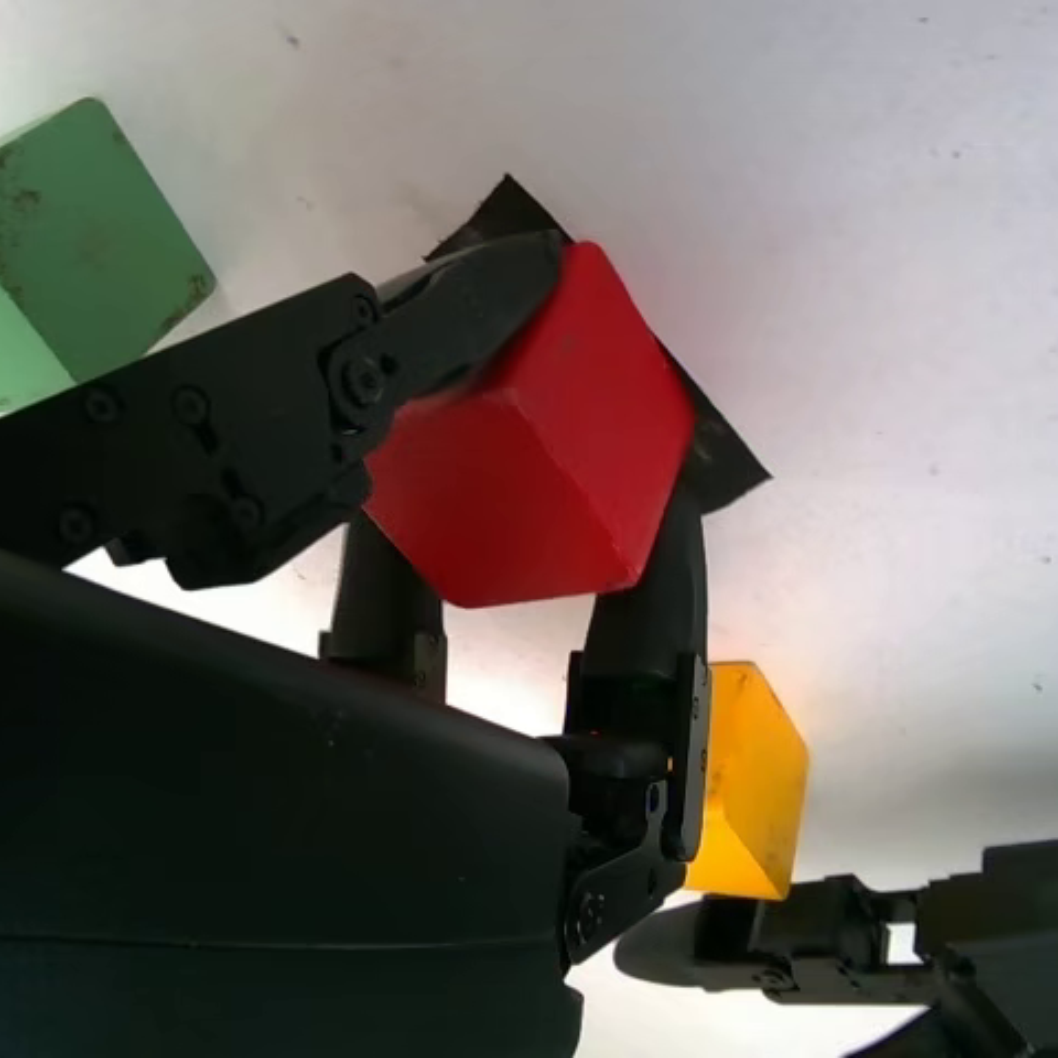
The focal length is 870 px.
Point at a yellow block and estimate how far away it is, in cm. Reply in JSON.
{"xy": [759, 759], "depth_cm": 22.5}
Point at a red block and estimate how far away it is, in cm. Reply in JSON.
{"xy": [523, 483], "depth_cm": 13.2}
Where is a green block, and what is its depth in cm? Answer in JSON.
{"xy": [34, 265], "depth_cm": 16.7}
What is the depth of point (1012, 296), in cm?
14.0
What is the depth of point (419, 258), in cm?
18.0
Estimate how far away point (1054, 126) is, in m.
0.121
